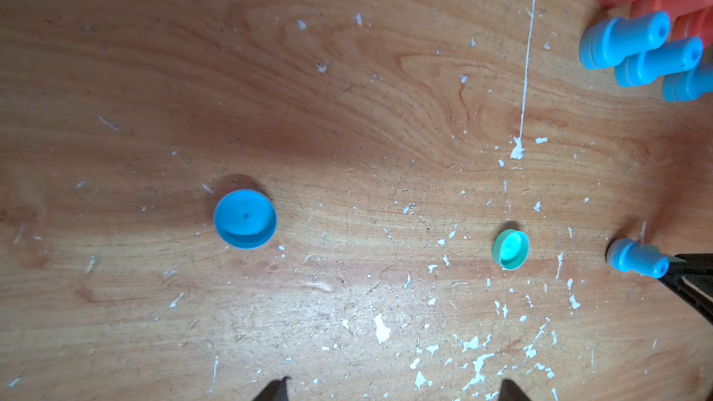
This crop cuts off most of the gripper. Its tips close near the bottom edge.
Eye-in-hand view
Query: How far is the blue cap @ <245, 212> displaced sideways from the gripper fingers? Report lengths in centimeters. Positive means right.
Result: -6.8
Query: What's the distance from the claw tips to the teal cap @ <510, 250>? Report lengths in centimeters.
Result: 14.6
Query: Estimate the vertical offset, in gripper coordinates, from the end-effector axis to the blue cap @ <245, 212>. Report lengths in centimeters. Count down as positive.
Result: -3.3
